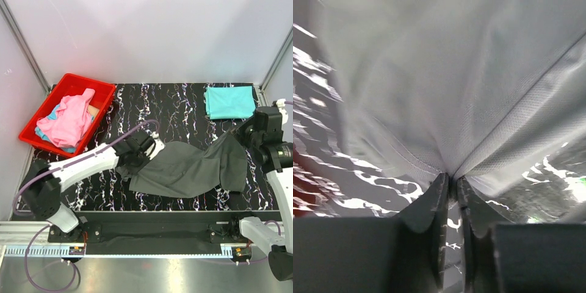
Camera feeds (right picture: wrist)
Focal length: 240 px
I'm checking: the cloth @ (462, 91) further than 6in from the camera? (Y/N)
Y

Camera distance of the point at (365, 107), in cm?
approx. 21.5cm

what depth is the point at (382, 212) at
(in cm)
approx. 28.2cm

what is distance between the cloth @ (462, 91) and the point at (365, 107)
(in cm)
approx. 8.8cm

